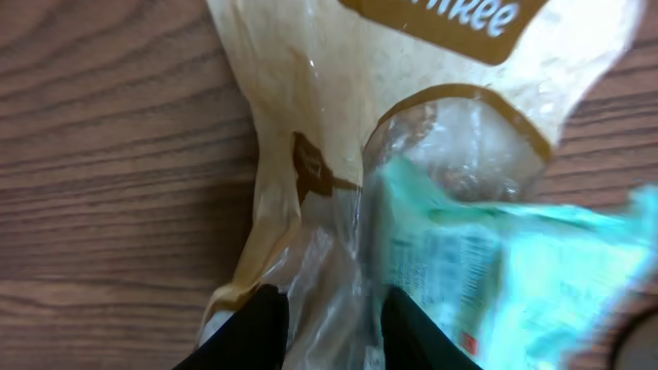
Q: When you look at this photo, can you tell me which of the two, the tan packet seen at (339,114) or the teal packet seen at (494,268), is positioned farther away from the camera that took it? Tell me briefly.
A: Probably the tan packet.
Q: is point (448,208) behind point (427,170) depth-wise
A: no
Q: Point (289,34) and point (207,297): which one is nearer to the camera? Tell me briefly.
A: The closer one is point (289,34).
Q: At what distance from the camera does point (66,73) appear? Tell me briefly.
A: I'd estimate 5.1 inches.
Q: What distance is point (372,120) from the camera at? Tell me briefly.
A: Depth: 5.2 inches.
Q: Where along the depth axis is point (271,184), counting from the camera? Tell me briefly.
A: About 5.3 inches from the camera.
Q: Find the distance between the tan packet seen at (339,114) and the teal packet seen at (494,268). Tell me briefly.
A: That's roughly 3.0 inches.
